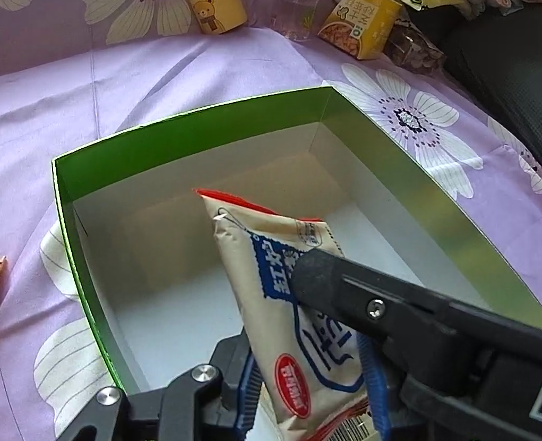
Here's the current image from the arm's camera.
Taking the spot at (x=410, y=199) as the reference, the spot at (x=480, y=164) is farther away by 6 in.
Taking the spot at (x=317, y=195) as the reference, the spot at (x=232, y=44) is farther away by 5 in.
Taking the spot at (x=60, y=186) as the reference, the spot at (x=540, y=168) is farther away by 11 in.
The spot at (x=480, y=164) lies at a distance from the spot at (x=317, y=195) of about 11 in.
